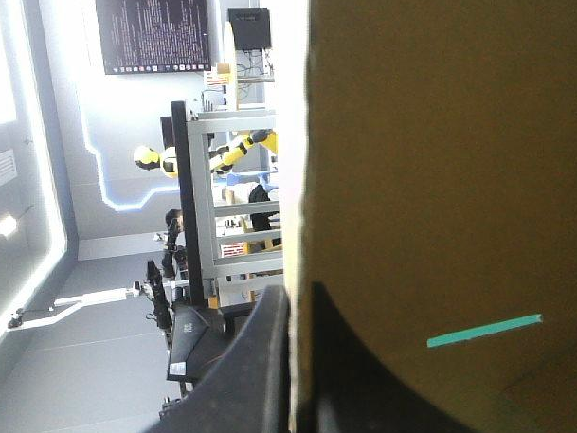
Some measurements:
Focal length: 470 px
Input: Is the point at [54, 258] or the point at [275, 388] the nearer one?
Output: The point at [275, 388].
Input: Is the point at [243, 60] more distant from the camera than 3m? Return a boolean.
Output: True
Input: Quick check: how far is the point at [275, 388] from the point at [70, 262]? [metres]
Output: 5.96m.
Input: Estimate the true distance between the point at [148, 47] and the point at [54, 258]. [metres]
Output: 2.56m.
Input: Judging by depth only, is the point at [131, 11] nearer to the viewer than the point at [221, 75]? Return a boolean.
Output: False
